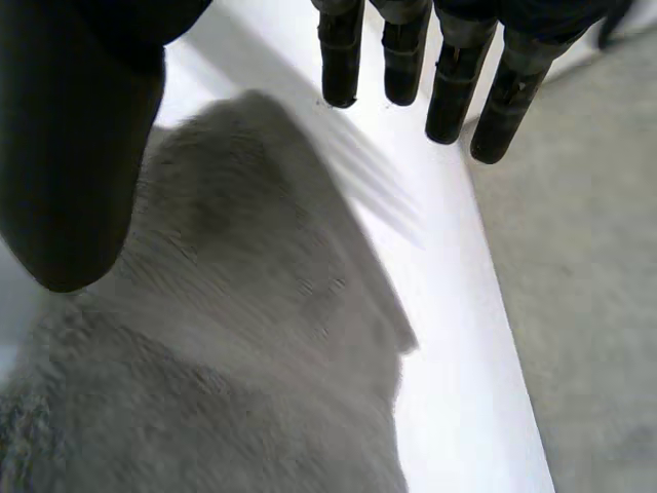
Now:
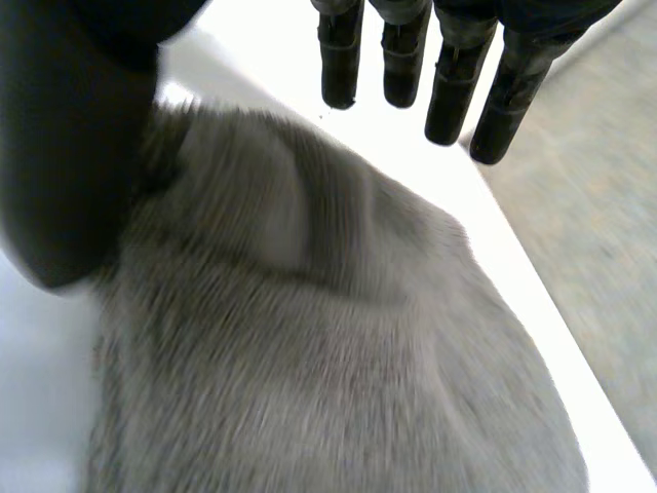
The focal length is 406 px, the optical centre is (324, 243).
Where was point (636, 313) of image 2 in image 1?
[579, 334]
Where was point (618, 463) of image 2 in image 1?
[525, 472]
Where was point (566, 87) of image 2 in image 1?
[568, 94]
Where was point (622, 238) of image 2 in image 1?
[584, 259]
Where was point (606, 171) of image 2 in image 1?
[585, 188]
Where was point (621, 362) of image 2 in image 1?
[554, 377]
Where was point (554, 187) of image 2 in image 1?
[533, 195]
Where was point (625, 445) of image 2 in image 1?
[537, 454]
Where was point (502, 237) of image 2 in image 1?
[470, 236]
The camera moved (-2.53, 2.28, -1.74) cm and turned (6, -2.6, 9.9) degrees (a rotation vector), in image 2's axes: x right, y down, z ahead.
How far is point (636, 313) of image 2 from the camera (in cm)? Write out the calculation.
Match in image 1: (579, 334)
Lens distortion: small
With the camera's turn undone = (579, 334) rotated by (-6, 2.6, -9.9) degrees = (629, 333)
Parallax in y = 333 - 313 = 20 px
Pixels from centre = 333 - 243 = 90 px
Depth = (focal length * move down - pixels from centre * move ahead) / parallax = (406 * 2.28 - 90 * (-1.74)) / 20 = (925.68 - (-156.6)) / 20 = 1082.28 / 20 = 54.1 cm
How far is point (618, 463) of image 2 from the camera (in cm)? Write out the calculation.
Match in image 1: (525, 472)
Lens distortion: small
With the camera's turn undone = (525, 472) rotated by (-6, 2.6, -9.9) degrees = (607, 494)
Parallax in y = 494 - 463 = 31 px
Pixels from centre = 494 - 243 = 251 px
Depth = (focal length * move down - pixels from centre * move ahead) / parallax = (406 * 2.28 - 251 * (-1.74)) / 31 = (925.68 - (-436.74)) / 31 = 1362.42 / 31 = 43.9 cm
